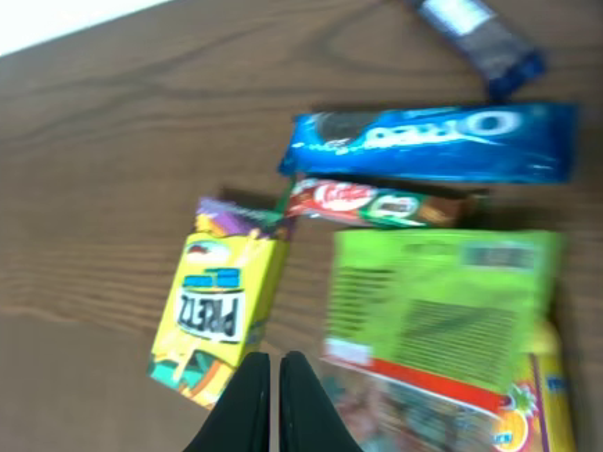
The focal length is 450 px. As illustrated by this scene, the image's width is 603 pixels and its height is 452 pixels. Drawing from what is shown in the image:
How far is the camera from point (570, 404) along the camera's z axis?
0.26 m

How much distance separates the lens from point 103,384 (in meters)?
0.40

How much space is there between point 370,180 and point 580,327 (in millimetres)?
155

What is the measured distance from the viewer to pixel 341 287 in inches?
11.93

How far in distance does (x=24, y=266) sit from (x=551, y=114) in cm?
51.3

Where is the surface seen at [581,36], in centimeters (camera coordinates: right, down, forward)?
(17.9, -12.1, 29.5)

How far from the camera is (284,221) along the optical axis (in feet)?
1.11

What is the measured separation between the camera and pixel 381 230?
302mm

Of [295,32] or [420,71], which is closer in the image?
[420,71]

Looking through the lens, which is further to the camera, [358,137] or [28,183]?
[28,183]

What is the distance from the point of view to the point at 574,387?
10.17 inches

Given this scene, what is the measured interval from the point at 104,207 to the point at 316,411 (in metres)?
0.43

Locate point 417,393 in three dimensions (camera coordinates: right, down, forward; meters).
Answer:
(0.064, 0.092, 0.254)

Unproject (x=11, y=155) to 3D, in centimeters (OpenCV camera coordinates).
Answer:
(-36.7, -8.9, 54.2)

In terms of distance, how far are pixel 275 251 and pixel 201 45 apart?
0.784 ft

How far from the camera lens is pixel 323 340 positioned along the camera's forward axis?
0.32m

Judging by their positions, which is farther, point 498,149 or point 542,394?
point 498,149

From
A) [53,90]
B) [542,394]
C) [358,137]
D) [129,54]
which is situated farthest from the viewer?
[53,90]

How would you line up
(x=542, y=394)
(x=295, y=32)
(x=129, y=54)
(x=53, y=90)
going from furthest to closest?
(x=53, y=90) > (x=129, y=54) > (x=295, y=32) > (x=542, y=394)

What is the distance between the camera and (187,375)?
33.4cm

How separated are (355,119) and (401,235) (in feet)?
0.27

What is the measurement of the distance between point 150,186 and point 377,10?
0.26 metres

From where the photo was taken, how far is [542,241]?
24.0 cm
